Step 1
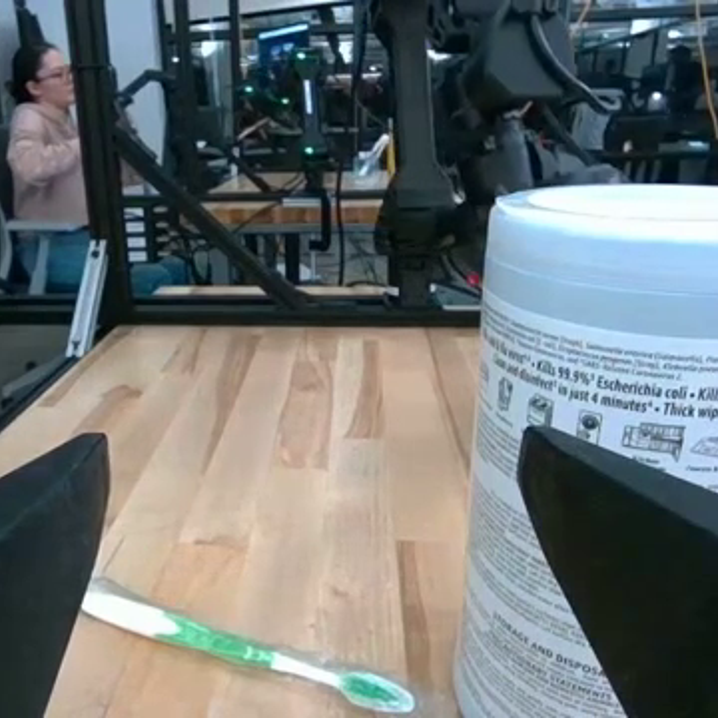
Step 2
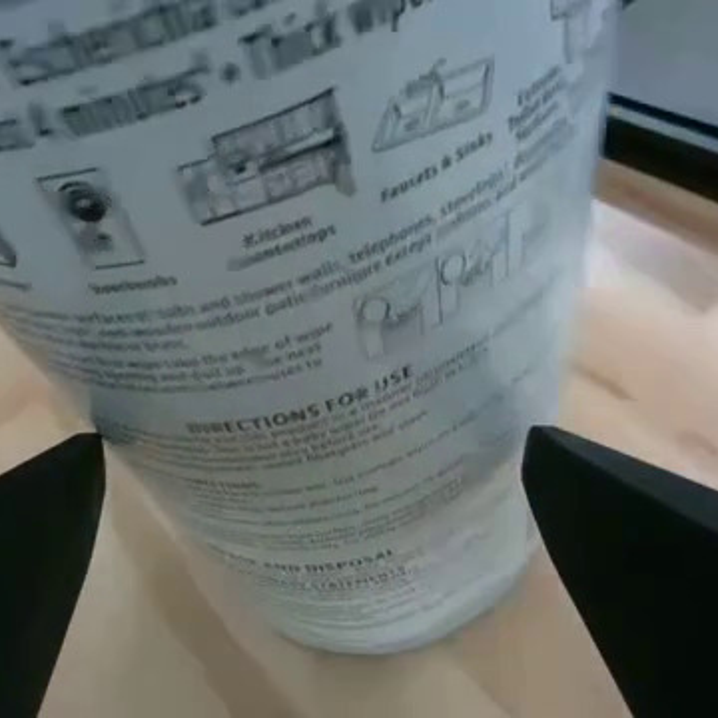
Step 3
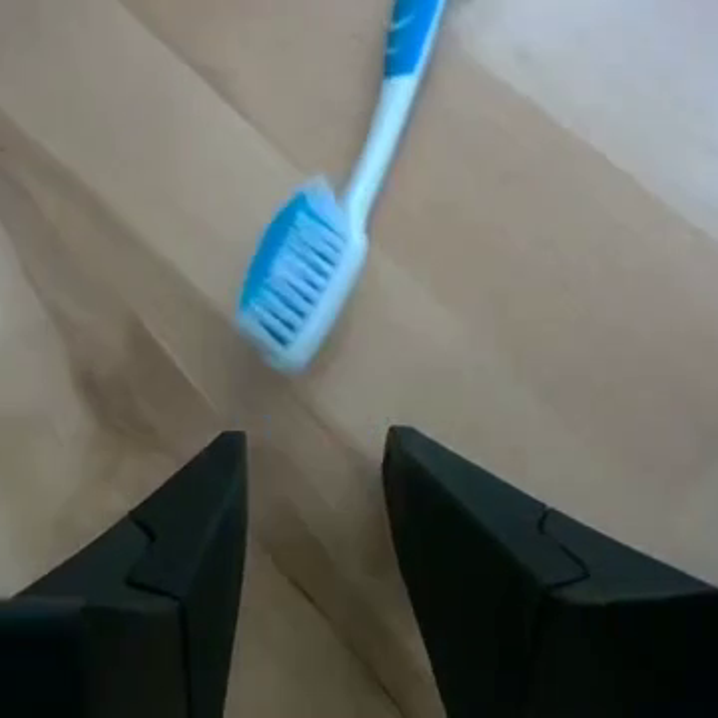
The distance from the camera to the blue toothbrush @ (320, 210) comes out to 4.7 inches.
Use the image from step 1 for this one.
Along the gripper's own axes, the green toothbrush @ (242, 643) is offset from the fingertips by 0.9 inches to the left, 7.3 inches down and 5.9 inches forward.
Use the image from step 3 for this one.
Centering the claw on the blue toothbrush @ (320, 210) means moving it 0.0 inches to the left and 1.5 inches up.
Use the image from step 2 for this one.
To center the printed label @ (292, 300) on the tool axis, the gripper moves 0.3 inches to the left and 1.5 inches up.
